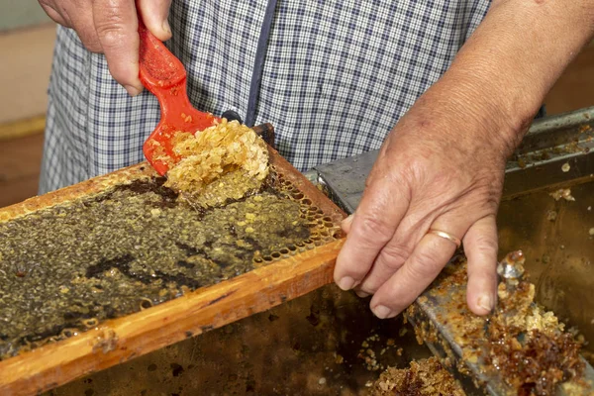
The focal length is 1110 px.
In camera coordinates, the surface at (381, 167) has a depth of 803 millimeters.
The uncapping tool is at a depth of 889 millimeters.
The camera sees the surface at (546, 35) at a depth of 859 millimeters.
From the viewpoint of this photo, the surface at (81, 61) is 1127 millimeters away.
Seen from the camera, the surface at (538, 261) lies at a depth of 1017 millimeters.
